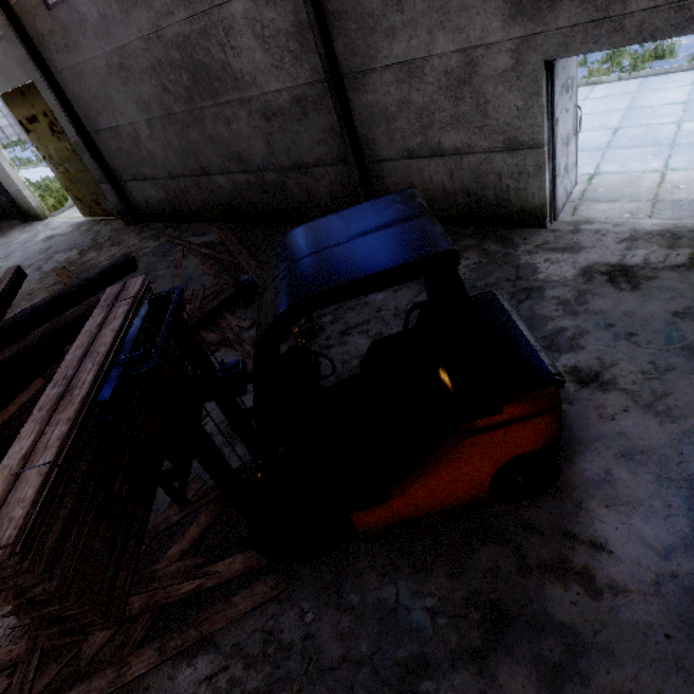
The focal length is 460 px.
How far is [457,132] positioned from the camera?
6.46 m

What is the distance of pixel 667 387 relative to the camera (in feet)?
13.7

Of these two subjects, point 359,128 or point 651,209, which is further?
point 359,128

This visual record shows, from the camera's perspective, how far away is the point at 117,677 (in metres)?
3.57

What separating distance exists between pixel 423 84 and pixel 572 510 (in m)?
5.62

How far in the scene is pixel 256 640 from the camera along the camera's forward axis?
141 inches

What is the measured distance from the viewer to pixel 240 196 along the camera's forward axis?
9.93 metres

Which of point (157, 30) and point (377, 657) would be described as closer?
point (377, 657)

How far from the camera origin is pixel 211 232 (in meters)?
10.7

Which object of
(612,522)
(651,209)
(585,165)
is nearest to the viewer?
(612,522)

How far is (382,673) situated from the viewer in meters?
3.17

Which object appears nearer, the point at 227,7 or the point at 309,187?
the point at 227,7

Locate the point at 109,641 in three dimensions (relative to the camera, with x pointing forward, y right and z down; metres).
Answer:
(3.91, -1.99, 2.46)

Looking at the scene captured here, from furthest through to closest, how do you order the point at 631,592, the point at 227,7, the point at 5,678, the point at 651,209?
1. the point at 227,7
2. the point at 651,209
3. the point at 5,678
4. the point at 631,592

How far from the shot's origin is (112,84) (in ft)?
31.9

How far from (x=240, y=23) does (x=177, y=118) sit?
114 inches

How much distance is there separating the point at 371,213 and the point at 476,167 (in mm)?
4312

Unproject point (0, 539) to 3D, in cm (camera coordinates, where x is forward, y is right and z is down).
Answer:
(224, -167, 92)

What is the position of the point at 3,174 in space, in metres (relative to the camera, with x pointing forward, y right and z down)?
(16.04, -12.08, -6.09)

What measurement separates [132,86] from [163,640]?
33.1 ft

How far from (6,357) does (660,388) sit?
7.19 meters

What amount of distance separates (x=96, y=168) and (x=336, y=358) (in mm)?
10597

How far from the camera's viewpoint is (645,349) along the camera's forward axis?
4.54 meters
